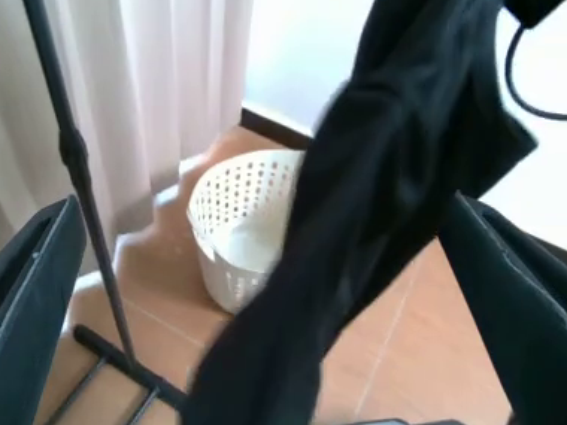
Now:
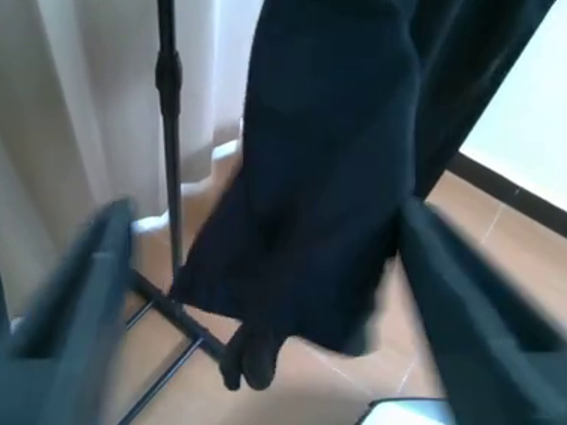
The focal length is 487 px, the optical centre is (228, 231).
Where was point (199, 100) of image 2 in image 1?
[128, 155]
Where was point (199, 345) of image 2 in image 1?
[155, 395]
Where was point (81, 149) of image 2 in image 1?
[11, 219]
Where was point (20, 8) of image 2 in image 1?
out of view
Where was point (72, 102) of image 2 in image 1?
out of view
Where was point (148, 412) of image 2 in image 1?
out of view
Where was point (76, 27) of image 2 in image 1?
out of view
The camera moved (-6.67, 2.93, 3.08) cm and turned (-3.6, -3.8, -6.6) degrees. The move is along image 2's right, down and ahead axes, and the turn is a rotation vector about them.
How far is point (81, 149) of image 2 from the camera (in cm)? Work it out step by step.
Same point in image 1: (11, 219)
Lens distortion: small
With the camera's turn undone = (11, 219) rotated by (3.6, 3.8, 6.6) degrees = (52, 167)
Shift in x = 52 - 81 = -29 px
Pixels from centre = 52 - 228 = -176 px
Depth = (focal length * move right - pixels from centre * move ahead) / shift = (487 * (-6.67) - (-176) * 3.08) / (-29) = (-3248.29 - (-542.08)) / (-29) = -2706.21 / (-29) = 93.3 cm
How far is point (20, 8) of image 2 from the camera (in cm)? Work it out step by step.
Same point in image 1: out of view, so can't triangulate
Depth by eye: about 65.3 cm
